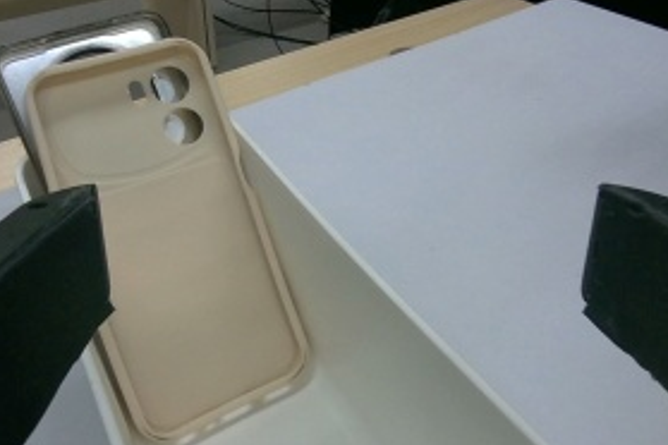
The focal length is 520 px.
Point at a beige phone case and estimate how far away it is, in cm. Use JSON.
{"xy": [204, 345], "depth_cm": 23.3}
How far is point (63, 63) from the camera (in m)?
0.23
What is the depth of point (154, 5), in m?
1.98
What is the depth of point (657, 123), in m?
0.42
